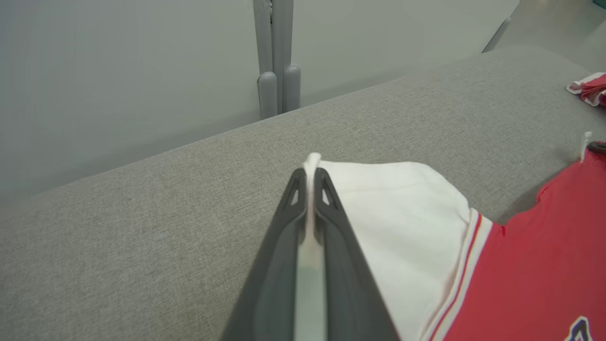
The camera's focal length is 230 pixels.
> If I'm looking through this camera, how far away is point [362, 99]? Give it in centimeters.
It's 28.1 centimeters away.
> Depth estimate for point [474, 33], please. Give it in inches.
Roughly 29.6 inches from the viewpoint.
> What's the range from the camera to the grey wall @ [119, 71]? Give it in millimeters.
Maybe 354 millimeters.
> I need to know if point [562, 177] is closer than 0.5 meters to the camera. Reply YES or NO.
YES
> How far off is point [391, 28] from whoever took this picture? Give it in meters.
I'd estimate 0.562 meters.
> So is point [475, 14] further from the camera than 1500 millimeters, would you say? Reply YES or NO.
NO
